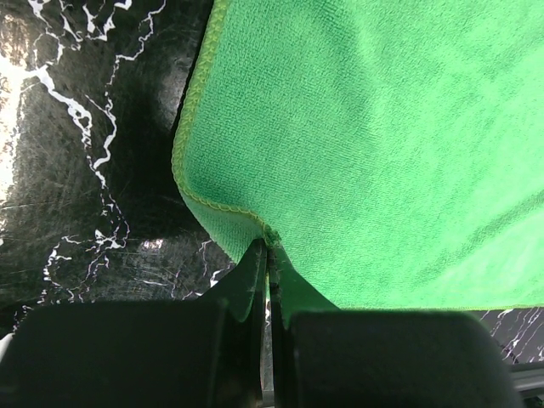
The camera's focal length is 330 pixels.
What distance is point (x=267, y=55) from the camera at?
13.3 centimetres
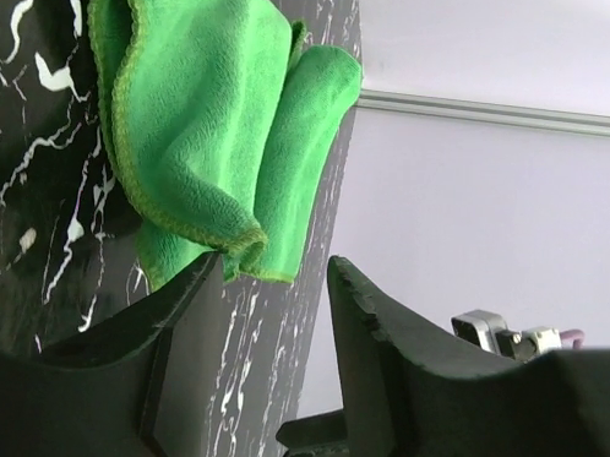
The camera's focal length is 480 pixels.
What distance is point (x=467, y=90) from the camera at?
85.9 centimetres
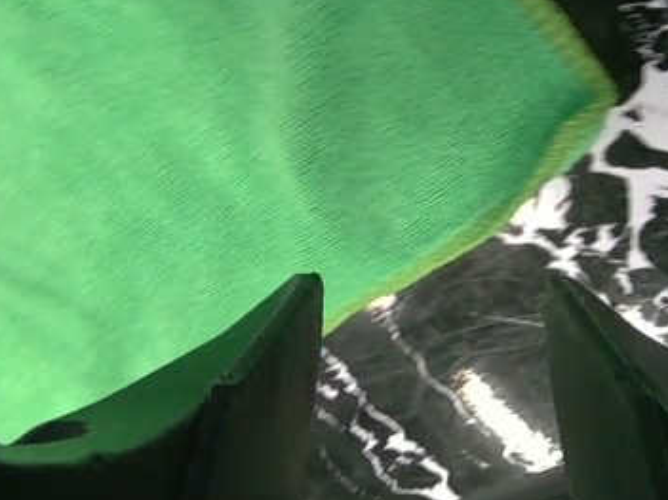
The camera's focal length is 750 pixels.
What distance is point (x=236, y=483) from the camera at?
9.3 centimetres
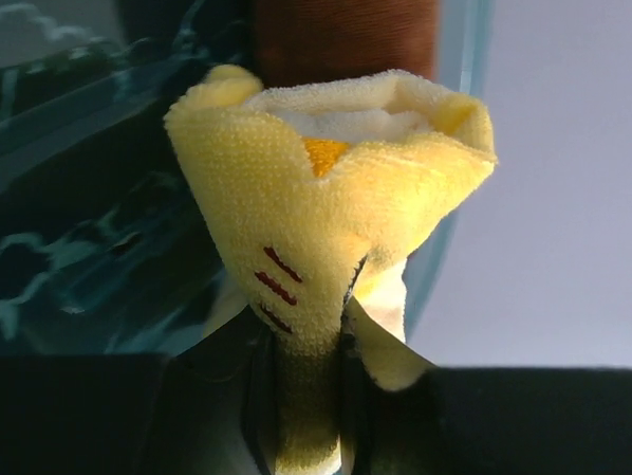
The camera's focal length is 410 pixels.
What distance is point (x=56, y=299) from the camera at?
13.6 centimetres
